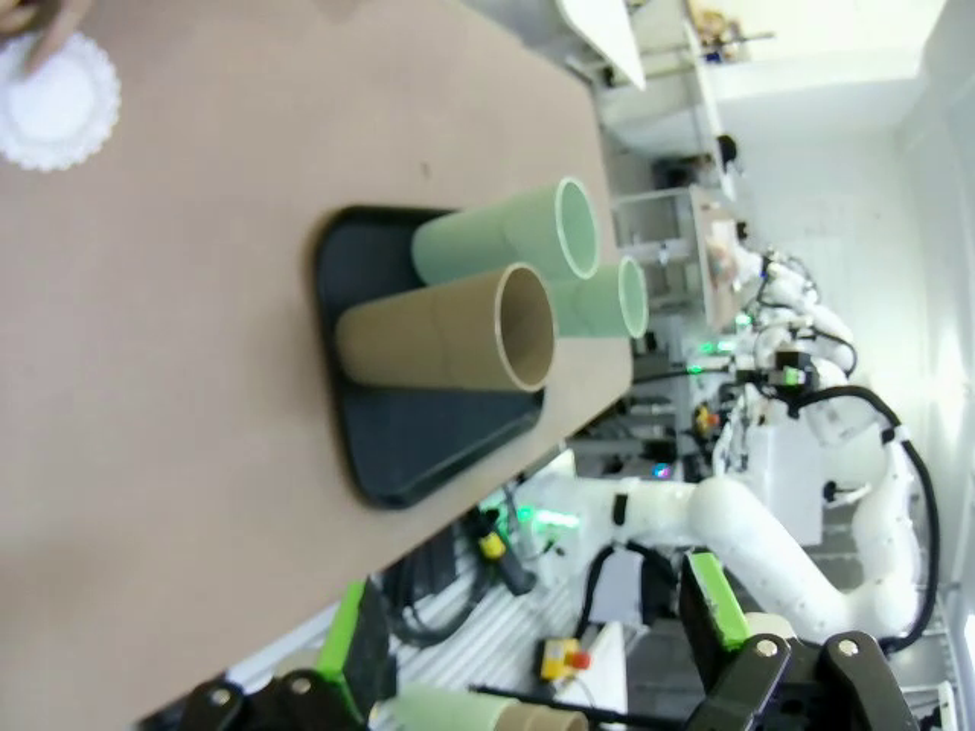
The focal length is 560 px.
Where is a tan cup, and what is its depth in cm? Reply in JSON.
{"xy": [476, 334], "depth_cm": 34.7}
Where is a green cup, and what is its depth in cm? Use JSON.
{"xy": [543, 227], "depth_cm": 43.3}
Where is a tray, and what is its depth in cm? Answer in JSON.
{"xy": [412, 437], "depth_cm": 50.5}
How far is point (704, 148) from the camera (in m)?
3.933
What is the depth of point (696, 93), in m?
3.225
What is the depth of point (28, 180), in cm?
22.5
